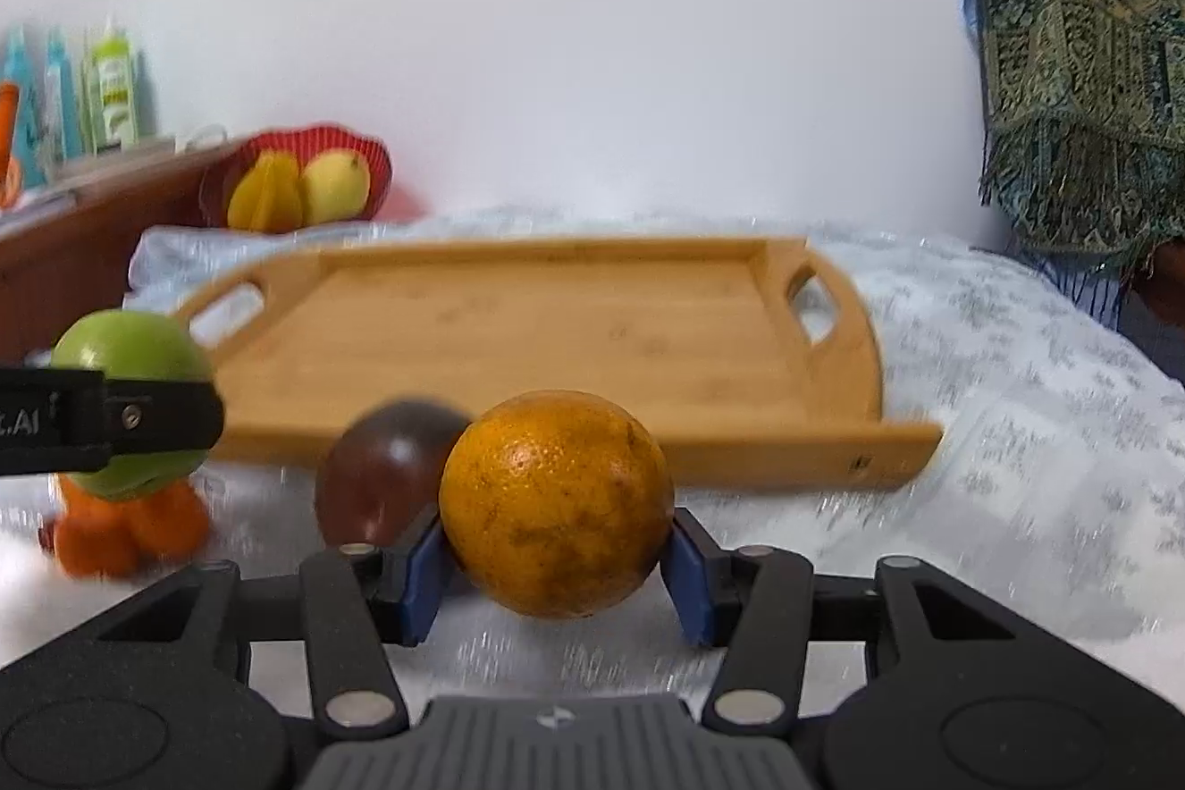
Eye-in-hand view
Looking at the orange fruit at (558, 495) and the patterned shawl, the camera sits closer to the orange fruit.
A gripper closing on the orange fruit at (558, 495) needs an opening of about 4.5 cm.
